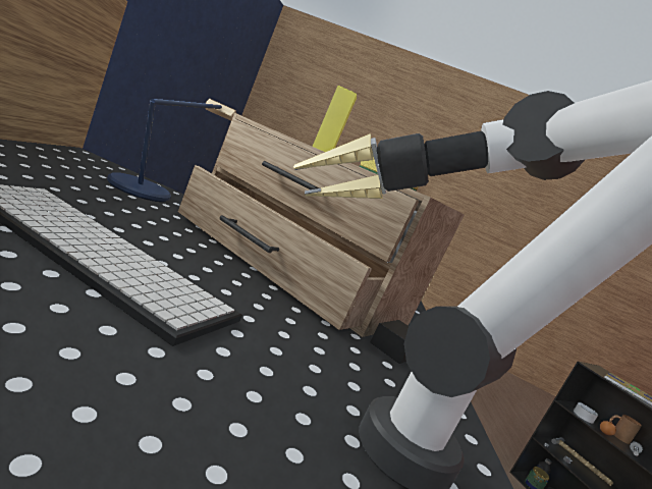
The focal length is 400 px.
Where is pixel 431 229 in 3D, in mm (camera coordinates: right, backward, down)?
(188, -722, -26)

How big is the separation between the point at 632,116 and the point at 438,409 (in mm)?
320

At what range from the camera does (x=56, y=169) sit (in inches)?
34.37

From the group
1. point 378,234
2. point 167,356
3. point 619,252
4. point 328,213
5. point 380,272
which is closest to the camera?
point 619,252

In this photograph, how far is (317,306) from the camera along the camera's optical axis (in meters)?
0.685

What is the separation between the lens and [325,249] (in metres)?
0.685

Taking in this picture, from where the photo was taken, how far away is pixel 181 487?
0.288 m

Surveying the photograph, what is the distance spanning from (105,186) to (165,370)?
2.153 feet

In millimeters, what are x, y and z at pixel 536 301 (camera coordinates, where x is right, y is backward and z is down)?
(181, -347, 49)

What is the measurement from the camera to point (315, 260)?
0.695 m

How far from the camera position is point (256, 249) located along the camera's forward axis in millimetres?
774

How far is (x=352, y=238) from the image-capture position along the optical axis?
2.352 feet

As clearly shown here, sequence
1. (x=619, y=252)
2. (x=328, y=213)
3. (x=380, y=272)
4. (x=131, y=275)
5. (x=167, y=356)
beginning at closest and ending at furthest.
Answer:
(x=619, y=252)
(x=167, y=356)
(x=131, y=275)
(x=328, y=213)
(x=380, y=272)

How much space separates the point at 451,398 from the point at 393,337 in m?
0.284

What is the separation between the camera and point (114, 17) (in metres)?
1.083

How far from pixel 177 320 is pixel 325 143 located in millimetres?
2135

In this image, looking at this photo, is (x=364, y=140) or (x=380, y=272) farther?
(x=380, y=272)

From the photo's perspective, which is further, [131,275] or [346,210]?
[346,210]

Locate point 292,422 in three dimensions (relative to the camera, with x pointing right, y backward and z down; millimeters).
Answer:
(-33, -408, 179)

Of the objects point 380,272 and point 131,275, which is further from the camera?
point 380,272

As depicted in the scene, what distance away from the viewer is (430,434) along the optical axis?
39.4 centimetres

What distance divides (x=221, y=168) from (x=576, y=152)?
0.710 meters

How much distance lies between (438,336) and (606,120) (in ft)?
0.855
